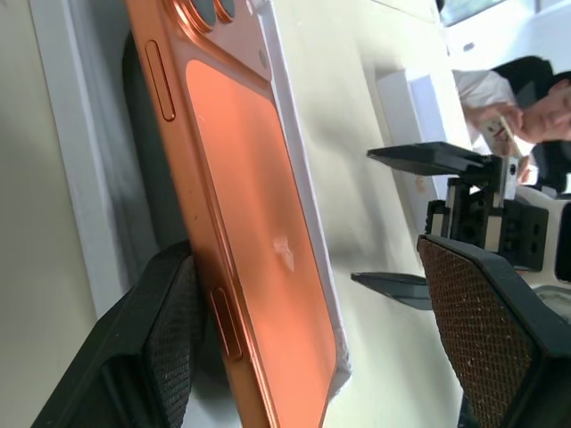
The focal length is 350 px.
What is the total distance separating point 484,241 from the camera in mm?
195

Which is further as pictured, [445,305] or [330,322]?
[330,322]

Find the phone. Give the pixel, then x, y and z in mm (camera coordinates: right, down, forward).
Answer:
(259, 196), at (-8, -6, 113)

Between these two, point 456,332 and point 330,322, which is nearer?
point 456,332

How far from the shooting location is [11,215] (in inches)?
3.54

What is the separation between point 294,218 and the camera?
0.145 m

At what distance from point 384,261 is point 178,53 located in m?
0.223

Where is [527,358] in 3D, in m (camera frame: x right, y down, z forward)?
(0.040, 0.024, 0.057)

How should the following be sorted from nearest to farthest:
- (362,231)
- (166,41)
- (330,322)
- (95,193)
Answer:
(166,41) → (95,193) → (330,322) → (362,231)

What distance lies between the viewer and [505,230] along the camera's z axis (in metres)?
0.190

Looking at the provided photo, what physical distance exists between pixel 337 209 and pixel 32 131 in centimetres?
16.8

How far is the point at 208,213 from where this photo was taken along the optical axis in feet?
0.265

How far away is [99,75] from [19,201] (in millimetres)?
46

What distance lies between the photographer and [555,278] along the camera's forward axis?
0.610 feet

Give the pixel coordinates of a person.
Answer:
(545, 119)

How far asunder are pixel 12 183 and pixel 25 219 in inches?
0.40

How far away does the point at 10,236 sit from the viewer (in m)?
0.089

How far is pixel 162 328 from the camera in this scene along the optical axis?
0.207 ft

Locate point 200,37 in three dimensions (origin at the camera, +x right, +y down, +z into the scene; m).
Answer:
(-0.023, -0.049, 0.096)
